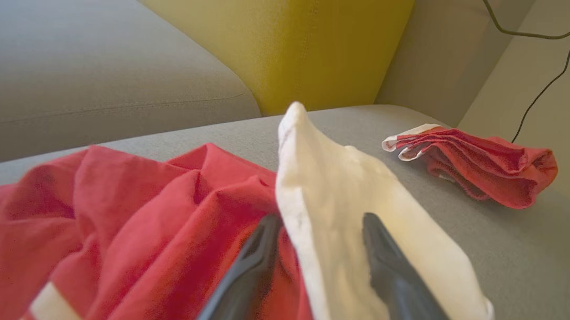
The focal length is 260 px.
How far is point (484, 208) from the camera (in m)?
0.29
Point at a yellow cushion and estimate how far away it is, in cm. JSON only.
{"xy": [308, 48], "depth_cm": 47.0}
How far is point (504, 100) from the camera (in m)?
0.69
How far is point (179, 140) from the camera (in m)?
0.25
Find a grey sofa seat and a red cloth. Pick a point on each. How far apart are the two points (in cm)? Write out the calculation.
Grey sofa seat: pixel (550, 260), depth ≈ 24.9 cm
Red cloth: pixel (503, 171), depth ≈ 24.7 cm
Difference across the image ≈ 10.4 cm
Depth difference = 24.9 - 24.7 = 0.2 cm
Straight-line distance = √(difference across the image² + depth difference²) = √(10.4² + 0.2²) = 10.4 cm
